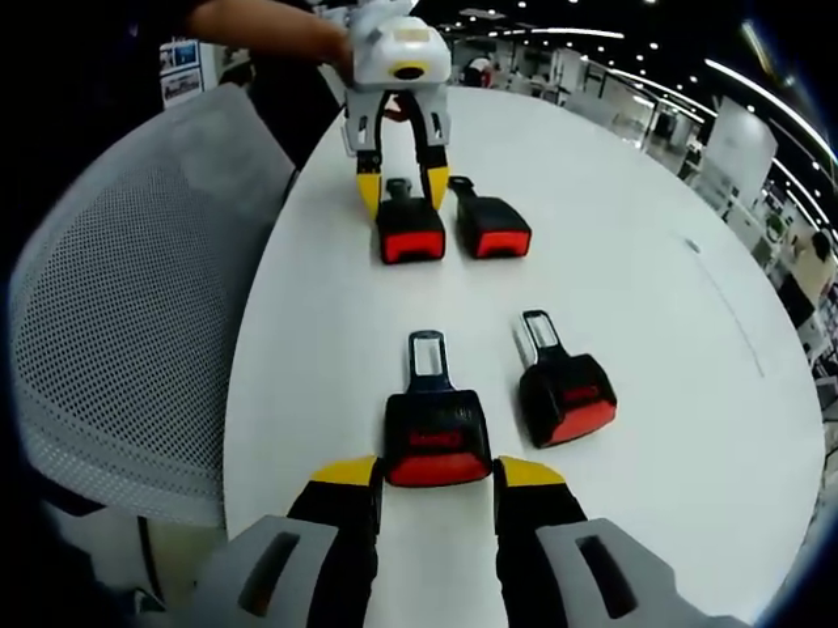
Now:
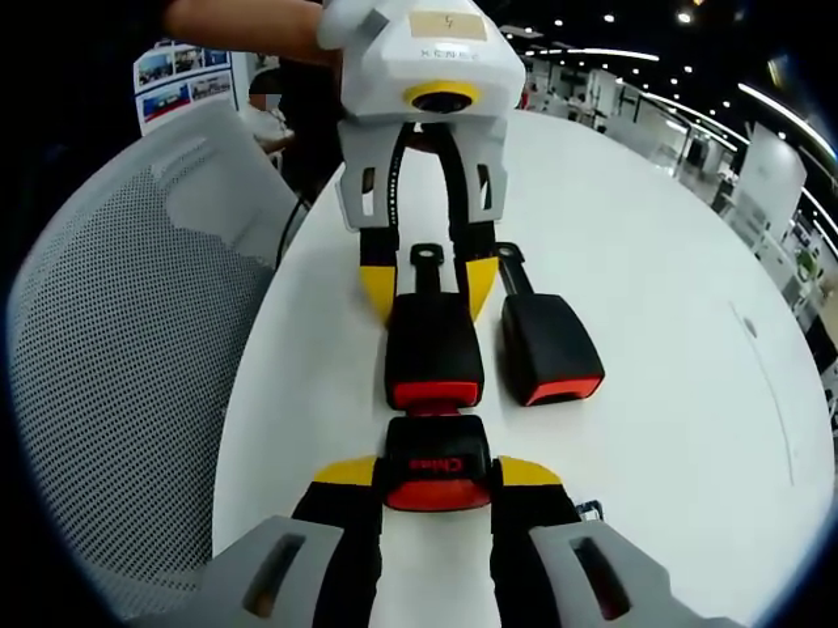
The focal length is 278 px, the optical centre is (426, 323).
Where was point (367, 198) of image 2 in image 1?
[361, 134]
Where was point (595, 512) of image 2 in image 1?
[546, 321]
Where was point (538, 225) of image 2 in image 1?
[487, 167]
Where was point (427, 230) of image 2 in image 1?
[397, 170]
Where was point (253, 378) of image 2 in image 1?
[273, 267]
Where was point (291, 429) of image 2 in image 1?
[306, 289]
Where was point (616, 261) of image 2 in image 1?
[553, 188]
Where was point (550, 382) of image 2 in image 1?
[491, 232]
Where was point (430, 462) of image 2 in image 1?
moved
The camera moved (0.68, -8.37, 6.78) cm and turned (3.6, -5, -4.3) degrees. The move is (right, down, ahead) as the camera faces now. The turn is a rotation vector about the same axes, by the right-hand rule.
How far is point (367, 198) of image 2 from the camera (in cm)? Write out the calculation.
Same point in image 1: (361, 134)
Lens distortion: too large to triangulate
Depth: about 14.4 cm
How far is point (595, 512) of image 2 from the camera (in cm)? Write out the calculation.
Same point in image 1: (546, 321)
Lens distortion: too large to triangulate
Depth: about 10.1 cm
